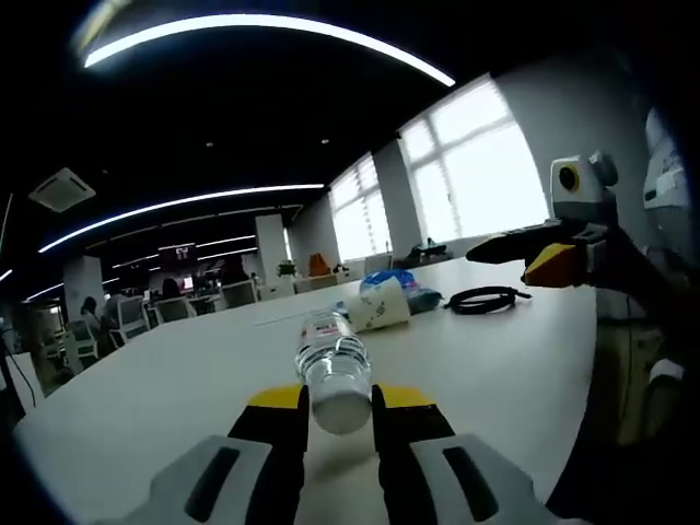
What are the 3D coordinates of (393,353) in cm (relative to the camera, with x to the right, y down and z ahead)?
(5.3, 9.5, 26.2)

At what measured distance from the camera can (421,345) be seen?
10.59 inches

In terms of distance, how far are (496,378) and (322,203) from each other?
5445mm

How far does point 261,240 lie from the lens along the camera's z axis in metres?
5.070

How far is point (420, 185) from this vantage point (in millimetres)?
2965

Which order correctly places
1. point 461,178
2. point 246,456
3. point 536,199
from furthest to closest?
point 461,178, point 536,199, point 246,456

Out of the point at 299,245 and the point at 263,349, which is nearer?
the point at 263,349

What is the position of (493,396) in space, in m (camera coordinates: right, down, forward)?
(0.110, 0.093, 0.133)

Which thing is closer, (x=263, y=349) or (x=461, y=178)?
(x=263, y=349)

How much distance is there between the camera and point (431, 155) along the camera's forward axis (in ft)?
8.726

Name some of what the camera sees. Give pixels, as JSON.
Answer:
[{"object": "clear ribbed plastic bottle", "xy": [333, 366]}, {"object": "smooth white table", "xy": [164, 394]}]

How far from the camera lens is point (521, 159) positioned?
165.0cm

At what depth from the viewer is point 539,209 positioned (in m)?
1.640

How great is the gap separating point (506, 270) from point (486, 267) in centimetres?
16.8

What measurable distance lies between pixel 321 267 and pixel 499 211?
278.9cm

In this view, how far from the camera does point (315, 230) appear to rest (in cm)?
547.0

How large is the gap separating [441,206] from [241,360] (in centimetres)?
298.9

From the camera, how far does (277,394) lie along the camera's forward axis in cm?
9.2
